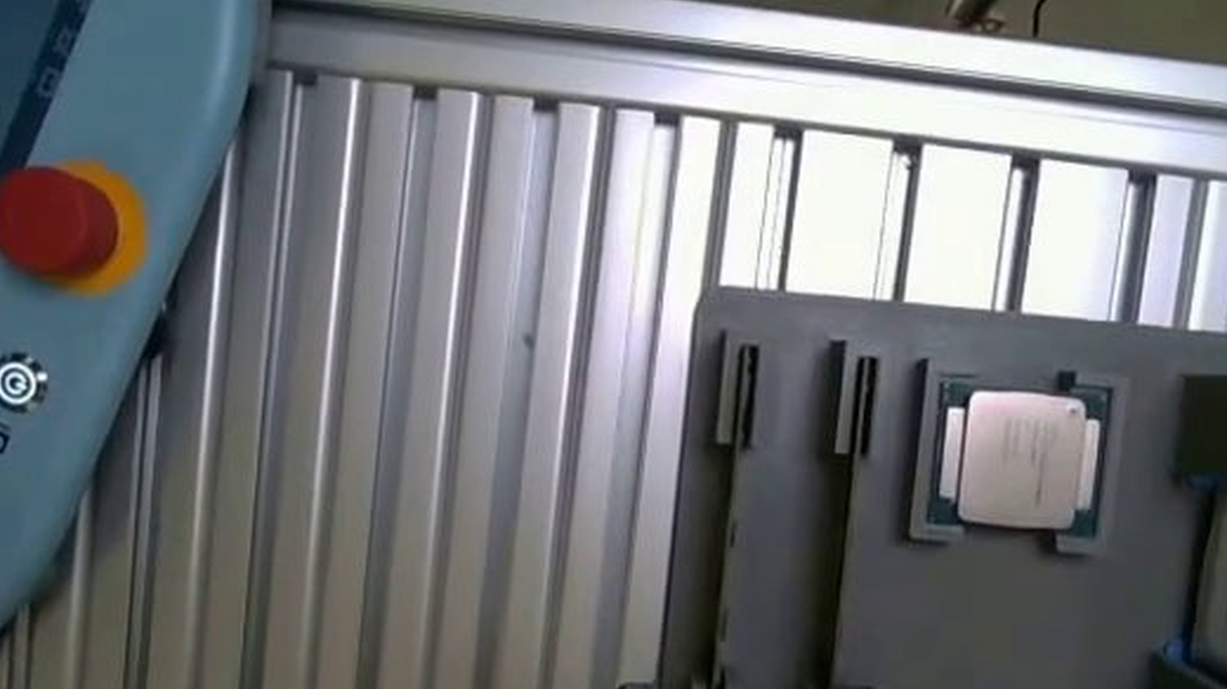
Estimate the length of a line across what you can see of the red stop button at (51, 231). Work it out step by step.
True size ≈ 2.9 cm
Edges: (51, 168), (51, 277)
Apparent size = 277 - 168 = 109 px
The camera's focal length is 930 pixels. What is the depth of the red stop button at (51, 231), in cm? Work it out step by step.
Distance = focal length × true size / apparent size = 930 × 2.9 / 109 = 24.7 cm
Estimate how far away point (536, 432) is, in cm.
31.2
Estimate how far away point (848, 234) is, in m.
0.31
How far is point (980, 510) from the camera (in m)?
0.29
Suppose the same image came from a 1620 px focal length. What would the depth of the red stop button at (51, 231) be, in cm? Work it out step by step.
Distance = focal length × true size / apparent size = 1620 × 2.9 / 109 = 43.1 cm
